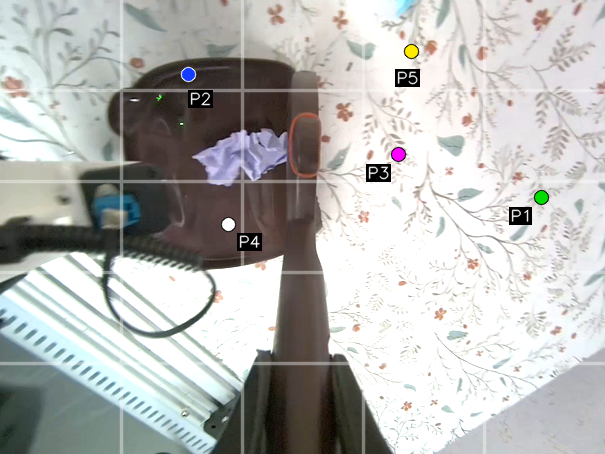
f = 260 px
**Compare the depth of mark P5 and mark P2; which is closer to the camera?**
mark P2

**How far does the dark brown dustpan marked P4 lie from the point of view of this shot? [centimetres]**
25

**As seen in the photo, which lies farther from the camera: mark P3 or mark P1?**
mark P1

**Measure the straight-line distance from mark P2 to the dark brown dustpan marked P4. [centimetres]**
12

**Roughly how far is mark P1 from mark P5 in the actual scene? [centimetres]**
23

